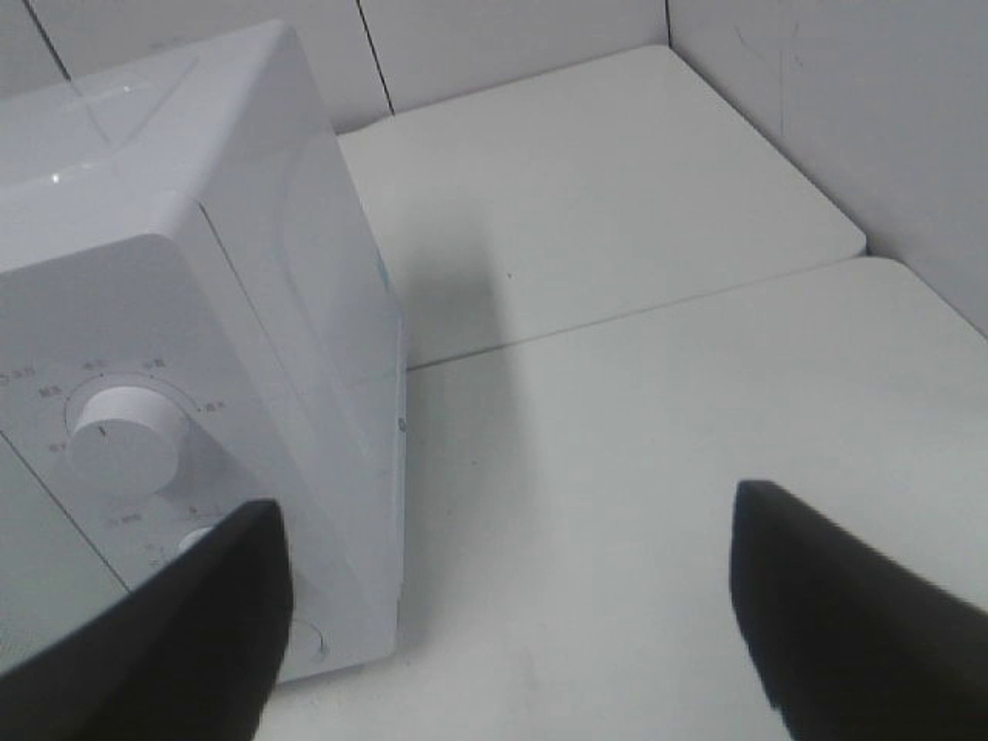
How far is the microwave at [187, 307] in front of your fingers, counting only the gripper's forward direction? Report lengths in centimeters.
13.0 centimeters
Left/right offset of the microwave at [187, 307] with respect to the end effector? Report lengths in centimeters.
9.3 centimeters left
